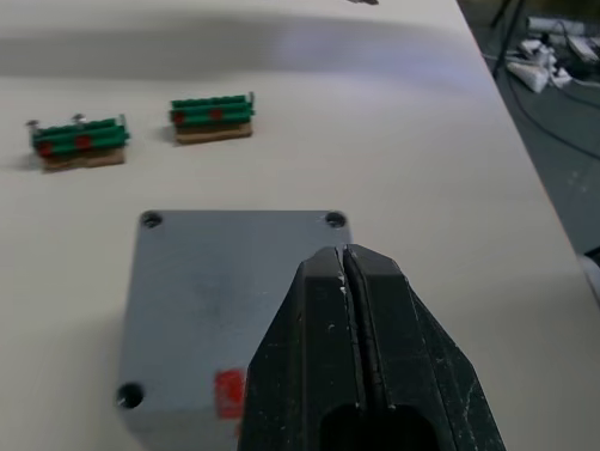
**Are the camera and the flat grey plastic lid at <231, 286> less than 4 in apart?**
no

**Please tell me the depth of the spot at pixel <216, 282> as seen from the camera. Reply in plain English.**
Judging by eye, the spot at pixel <216, 282> is 5.7 in from the camera.

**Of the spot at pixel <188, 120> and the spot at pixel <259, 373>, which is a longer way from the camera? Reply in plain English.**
Of the spot at pixel <188, 120> and the spot at pixel <259, 373>, the one with the larger depth is the spot at pixel <188, 120>.

